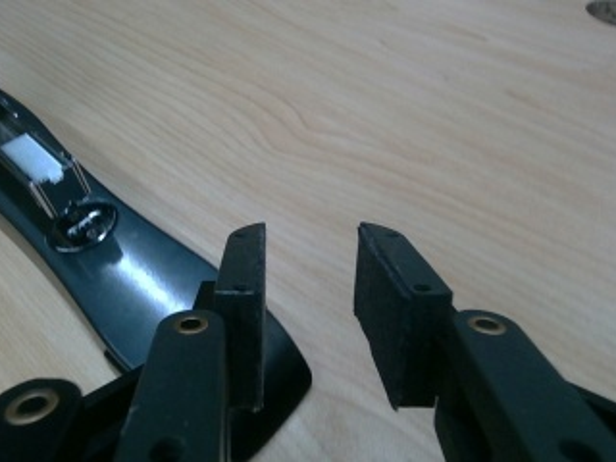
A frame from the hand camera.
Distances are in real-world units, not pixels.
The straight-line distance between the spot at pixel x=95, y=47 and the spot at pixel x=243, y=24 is 107 mm.
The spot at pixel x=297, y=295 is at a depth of 169 mm.
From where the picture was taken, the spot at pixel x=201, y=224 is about 189 mm away.
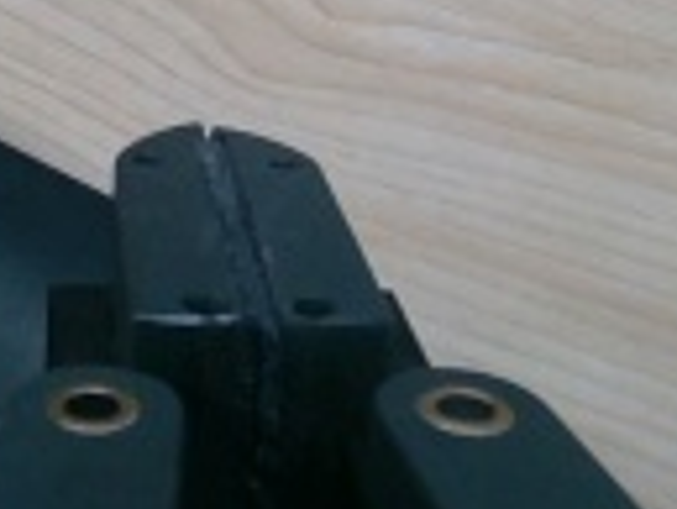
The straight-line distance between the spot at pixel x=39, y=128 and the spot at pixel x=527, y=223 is 99 mm.
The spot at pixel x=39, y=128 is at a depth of 233 mm.
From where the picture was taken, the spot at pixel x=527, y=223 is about 218 mm away.
